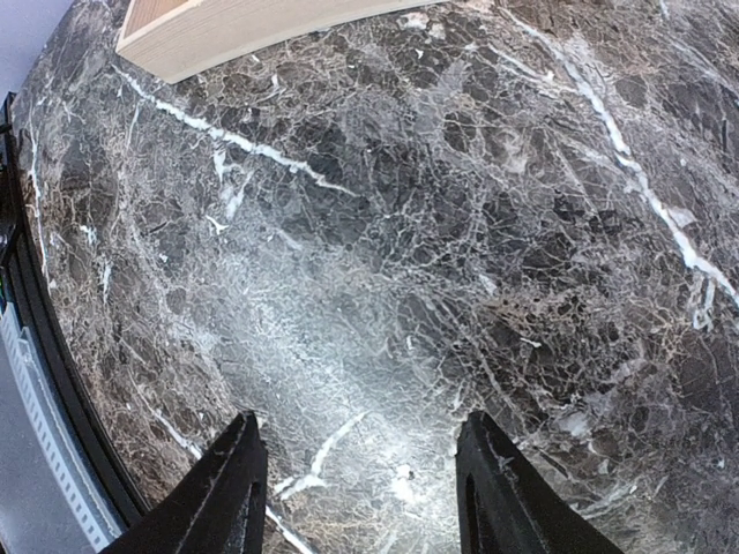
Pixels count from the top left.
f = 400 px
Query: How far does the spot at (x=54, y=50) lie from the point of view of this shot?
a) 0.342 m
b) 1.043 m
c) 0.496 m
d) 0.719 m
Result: a
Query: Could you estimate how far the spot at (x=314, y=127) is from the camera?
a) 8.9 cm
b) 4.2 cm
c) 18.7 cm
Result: c
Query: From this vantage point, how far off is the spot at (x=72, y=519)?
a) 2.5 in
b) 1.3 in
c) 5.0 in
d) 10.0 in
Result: d
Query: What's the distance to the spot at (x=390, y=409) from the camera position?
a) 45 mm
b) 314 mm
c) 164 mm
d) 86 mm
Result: c
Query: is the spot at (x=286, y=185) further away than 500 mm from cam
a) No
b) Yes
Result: a
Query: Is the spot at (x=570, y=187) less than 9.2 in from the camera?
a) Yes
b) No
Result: a
